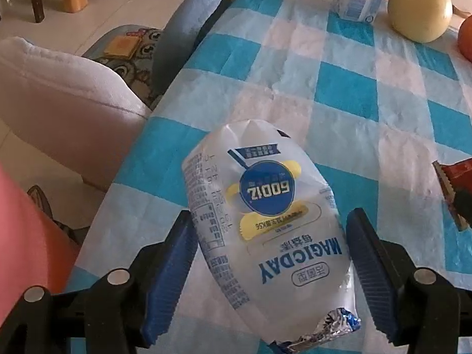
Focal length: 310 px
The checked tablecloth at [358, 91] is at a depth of 0.258 m.
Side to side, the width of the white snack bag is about 0.053 m.
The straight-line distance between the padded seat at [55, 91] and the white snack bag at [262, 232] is 0.205 m.
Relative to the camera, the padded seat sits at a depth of 0.200 m.
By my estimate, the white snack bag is 0.107 m from the camera.
